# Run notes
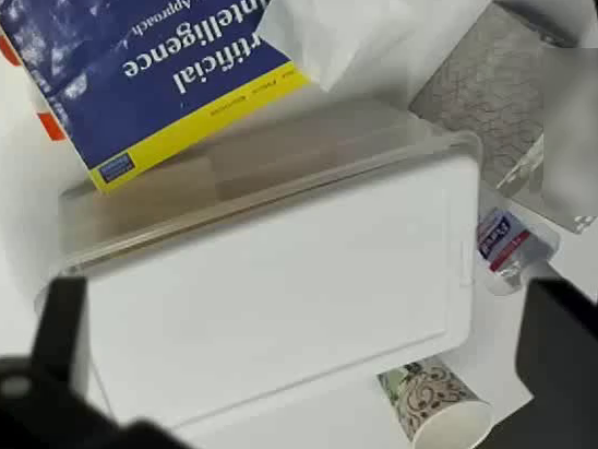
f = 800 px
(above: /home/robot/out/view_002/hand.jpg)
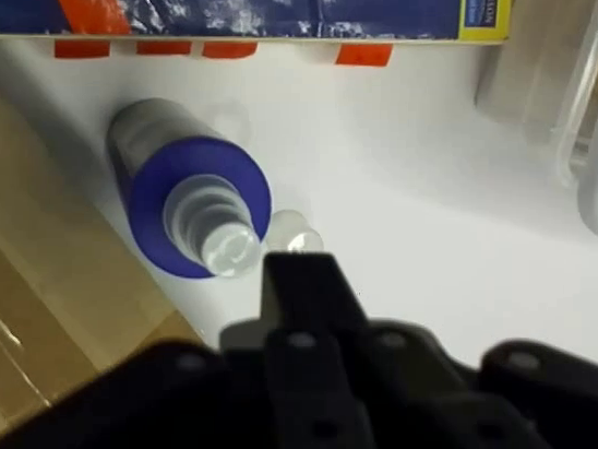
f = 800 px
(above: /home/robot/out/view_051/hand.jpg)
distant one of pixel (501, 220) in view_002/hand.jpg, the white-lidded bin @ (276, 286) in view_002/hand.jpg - pixel (501, 220) in view_002/hand.jpg
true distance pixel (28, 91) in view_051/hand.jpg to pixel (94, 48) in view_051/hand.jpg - 4.6 centimetres
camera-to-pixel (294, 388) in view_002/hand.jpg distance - 67.0 centimetres
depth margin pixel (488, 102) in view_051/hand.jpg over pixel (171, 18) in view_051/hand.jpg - 8.3 centimetres
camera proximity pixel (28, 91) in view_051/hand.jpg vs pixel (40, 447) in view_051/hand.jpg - pixel (40, 447) in view_051/hand.jpg
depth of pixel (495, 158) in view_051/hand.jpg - 46.7 centimetres
